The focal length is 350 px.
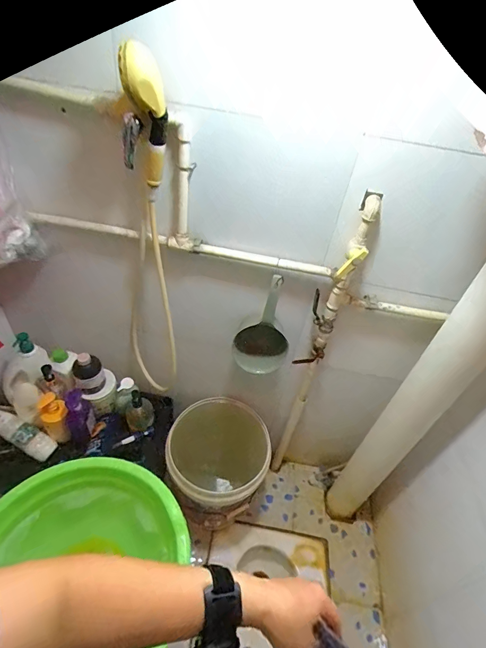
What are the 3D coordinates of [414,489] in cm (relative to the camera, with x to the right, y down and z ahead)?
(52.0, 50.2, 105.9)

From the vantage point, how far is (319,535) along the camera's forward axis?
49.49 inches

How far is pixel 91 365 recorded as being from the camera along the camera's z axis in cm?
105.5

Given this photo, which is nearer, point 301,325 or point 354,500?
point 301,325

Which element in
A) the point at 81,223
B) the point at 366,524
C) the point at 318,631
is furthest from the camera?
the point at 366,524

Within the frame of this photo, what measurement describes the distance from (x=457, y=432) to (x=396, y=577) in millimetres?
552

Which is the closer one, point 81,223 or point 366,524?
point 81,223

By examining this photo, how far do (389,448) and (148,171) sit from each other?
94.8 centimetres

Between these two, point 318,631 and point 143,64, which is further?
point 143,64

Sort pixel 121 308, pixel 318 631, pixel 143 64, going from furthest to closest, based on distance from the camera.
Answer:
pixel 121 308, pixel 143 64, pixel 318 631

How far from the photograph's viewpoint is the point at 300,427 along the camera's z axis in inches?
47.35

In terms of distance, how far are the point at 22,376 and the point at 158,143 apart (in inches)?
33.31

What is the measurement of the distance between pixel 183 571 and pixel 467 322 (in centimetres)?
67.2

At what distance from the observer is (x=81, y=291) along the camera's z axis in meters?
1.065

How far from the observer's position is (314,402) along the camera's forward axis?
1112mm

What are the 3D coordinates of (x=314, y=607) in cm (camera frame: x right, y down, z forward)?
(7.2, 28.7, 35.2)

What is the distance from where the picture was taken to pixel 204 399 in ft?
3.850

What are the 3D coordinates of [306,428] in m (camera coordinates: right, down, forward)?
(0.221, 0.361, 1.202)

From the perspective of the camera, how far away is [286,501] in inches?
52.17

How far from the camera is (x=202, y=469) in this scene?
1.278 meters

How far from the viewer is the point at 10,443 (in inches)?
40.94

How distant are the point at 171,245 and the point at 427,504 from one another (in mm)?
1016

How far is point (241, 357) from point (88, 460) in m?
0.419
